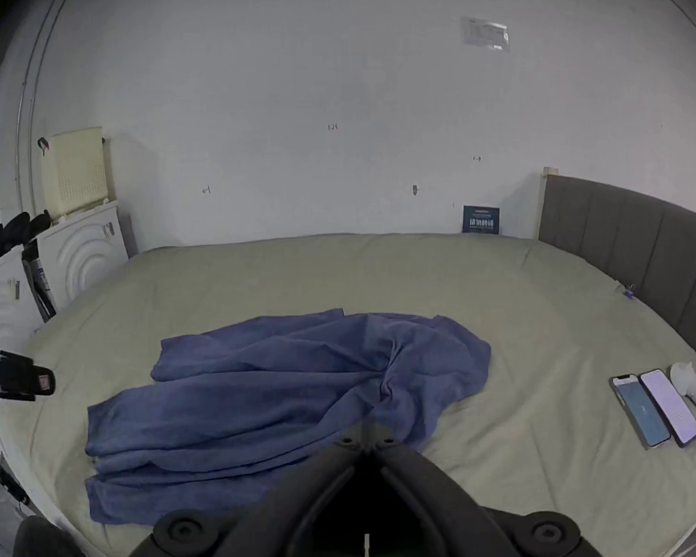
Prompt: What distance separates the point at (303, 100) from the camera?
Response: It's about 37.7 inches away.

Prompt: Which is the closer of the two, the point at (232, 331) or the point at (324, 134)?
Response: Closer: the point at (232, 331)

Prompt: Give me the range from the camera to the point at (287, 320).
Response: 17.8 inches.

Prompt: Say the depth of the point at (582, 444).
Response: Maybe 7.2 inches.

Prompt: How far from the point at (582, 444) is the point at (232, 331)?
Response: Close to 22.0 inches.

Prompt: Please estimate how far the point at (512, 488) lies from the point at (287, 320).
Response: I get 16.2 inches.

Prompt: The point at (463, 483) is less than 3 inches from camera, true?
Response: no

